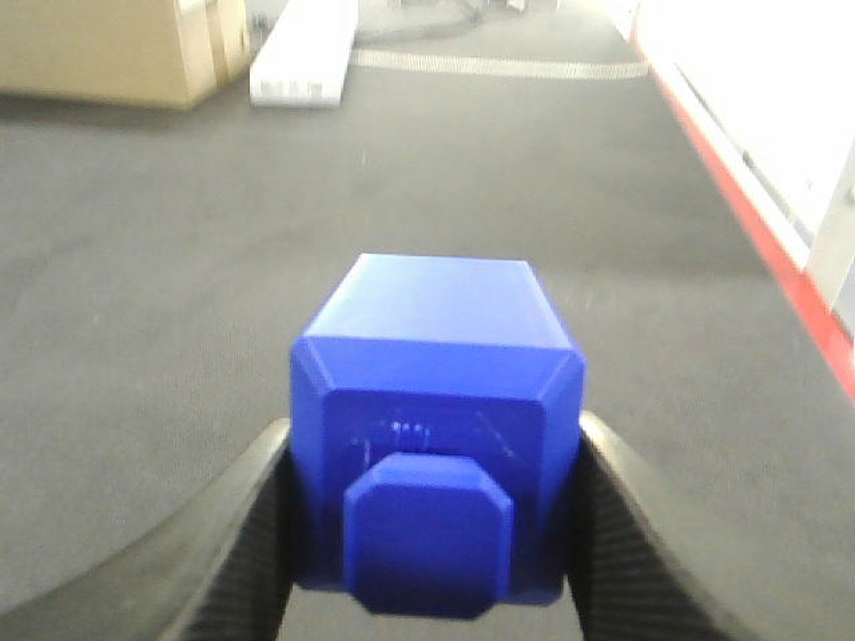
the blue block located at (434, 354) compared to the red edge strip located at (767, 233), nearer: The blue block.
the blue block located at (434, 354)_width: 4.8 cm.
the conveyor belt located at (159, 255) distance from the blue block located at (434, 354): 60.6 cm.
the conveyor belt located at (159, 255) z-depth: 65.1 cm.
